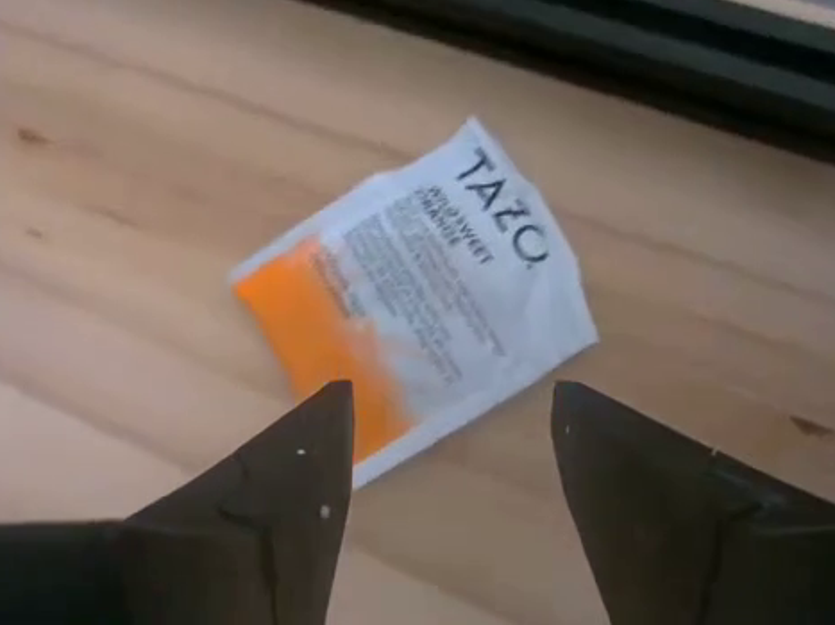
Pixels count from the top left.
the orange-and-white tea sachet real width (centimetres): 7.9
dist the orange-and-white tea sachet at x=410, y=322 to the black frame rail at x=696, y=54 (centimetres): 9.3
